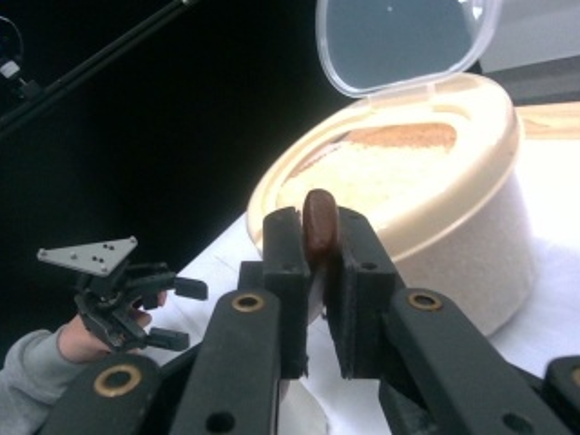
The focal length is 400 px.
The difference in camera distance, pixel 113,140 minus pixel 328,256, is 105.3 cm.
The depth of pixel 158,287 is 45.2 cm.
The scene depth at pixel 220,276 is 57.8 cm.
In camera coordinates, pixel 116,142 has a depth of 114.7 cm.
